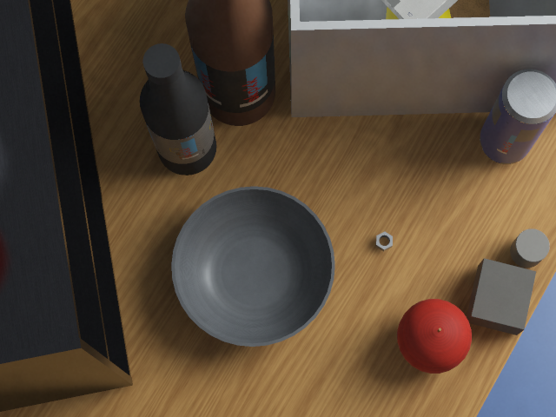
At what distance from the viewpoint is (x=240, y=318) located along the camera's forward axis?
1.086 m

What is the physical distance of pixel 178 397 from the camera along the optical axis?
1076 mm

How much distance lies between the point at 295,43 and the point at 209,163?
215mm

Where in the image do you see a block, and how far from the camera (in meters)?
(500, 296), 1.059 meters

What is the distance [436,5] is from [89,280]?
396mm

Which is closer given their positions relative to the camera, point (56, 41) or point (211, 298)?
point (56, 41)

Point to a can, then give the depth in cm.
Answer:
(519, 115), 100.4 cm

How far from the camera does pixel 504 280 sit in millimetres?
1063

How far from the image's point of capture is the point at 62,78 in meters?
1.010

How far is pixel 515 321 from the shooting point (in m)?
1.053

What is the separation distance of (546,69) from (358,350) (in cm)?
32.2

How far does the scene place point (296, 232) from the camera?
1.100 meters

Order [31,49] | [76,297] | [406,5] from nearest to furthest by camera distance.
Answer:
[31,49] < [76,297] < [406,5]

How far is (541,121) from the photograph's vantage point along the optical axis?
1.004m

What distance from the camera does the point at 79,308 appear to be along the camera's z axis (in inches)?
37.68

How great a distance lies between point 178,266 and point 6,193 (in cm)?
26.1

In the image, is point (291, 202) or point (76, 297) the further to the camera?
point (291, 202)

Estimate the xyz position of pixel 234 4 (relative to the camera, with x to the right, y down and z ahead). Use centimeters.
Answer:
(-3.5, -16.7, 92.1)

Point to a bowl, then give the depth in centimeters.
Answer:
(253,266), 110.3 centimeters

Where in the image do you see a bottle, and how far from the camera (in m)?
(176,113), 0.978 m

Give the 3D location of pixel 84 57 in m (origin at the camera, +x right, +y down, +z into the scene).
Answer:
(-0.200, -0.156, 1.165)
